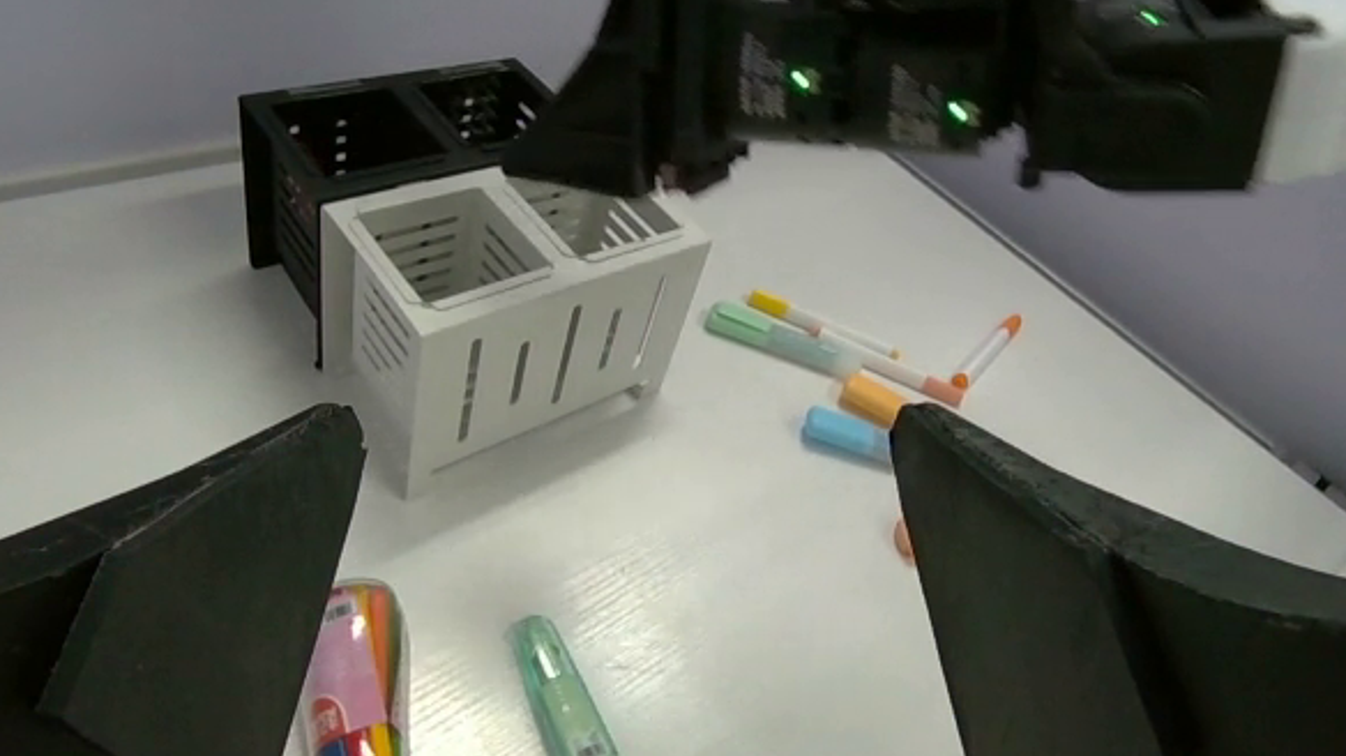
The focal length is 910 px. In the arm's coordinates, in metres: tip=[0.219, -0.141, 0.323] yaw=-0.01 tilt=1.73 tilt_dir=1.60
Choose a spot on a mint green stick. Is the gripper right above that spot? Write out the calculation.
Mint green stick: pixel (563, 697)
Where the gripper would land: below the image
Gap right in the image ≈ 0.034 m
Gap up in the image ≈ 0.102 m
Image right, in the arm's axes = (cos(yaw), sin(yaw)) = (cos(-0.01), sin(-0.01)) = (1.000, -0.010)
Image up, in the arm's axes = (-sin(yaw), cos(yaw)) = (0.010, 1.000)
Move = gap right * image right + gap up * image up = 0.034 * (1.000, -0.010) + 0.102 * (0.010, 1.000) = (0.035, 0.102) m
New position = tip + move = (0.219, -0.141) + (0.035, 0.102) = (0.254, -0.039) m
Distance to move = sqrt(0.035^2 + 0.102^2) = 0.108 m
Lined up (within 0.02 m)? 0.108 >= 0.02, so no
